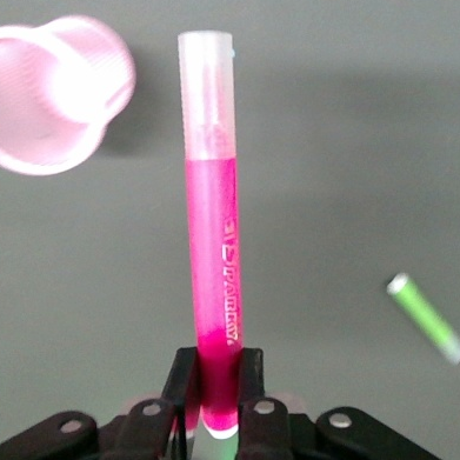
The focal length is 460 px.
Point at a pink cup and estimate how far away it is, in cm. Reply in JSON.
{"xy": [35, 94], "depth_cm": 35.4}
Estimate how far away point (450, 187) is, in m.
0.41
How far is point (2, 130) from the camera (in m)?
0.31
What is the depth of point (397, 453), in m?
0.10
